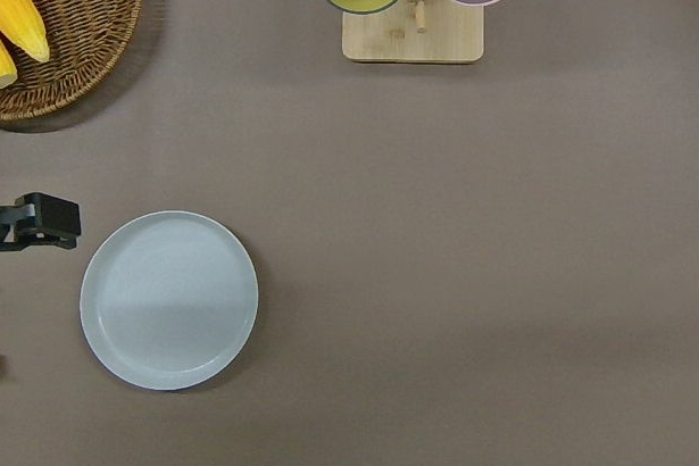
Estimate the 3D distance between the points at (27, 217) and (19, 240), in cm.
4.3
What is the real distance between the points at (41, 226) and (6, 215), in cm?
2.7
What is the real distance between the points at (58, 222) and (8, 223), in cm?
3.4
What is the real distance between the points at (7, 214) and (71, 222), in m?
0.05
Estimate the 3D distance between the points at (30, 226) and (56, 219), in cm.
2.5
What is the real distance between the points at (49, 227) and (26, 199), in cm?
2.7
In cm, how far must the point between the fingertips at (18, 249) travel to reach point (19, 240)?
7.8
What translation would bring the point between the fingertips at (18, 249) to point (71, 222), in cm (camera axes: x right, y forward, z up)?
6.8, -4.8, 2.9
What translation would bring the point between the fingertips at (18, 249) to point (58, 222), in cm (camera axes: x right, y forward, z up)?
6.9, -7.2, 3.1
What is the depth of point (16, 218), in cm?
58.1
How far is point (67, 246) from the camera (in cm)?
66.3
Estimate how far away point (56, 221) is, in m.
0.60
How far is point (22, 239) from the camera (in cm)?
61.0
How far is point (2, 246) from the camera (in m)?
0.60
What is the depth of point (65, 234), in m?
0.62
